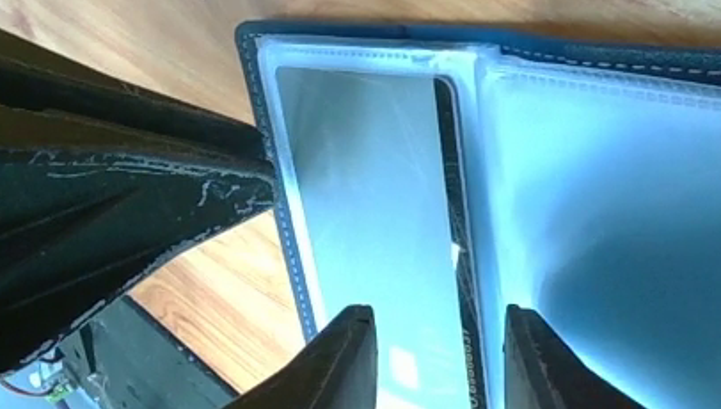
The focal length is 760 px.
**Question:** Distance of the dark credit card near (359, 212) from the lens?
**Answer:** 17.6 cm.

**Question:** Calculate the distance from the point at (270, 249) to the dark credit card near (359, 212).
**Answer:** 7.2 cm.

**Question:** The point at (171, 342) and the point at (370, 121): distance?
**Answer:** 21.1 cm.

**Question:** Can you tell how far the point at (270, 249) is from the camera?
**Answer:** 24.1 cm.

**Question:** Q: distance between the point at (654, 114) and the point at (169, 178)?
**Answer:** 10.4 cm.

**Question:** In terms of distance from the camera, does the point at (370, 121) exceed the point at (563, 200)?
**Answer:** Yes.

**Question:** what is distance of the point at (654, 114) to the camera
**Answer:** 11.4 cm.

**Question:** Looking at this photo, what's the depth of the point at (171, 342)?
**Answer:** 34.0 cm.

